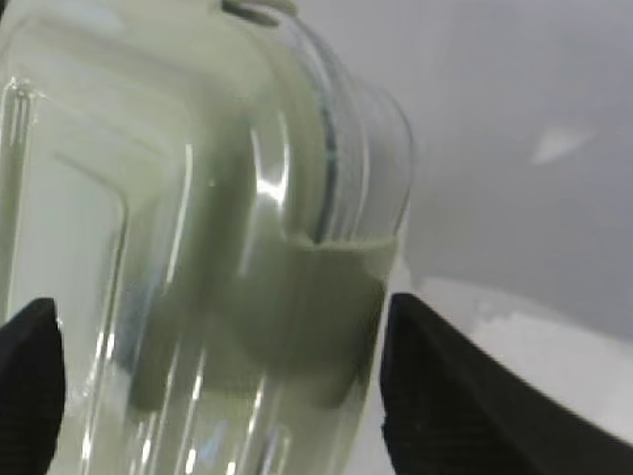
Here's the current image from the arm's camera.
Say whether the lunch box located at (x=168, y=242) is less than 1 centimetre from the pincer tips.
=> Nope.
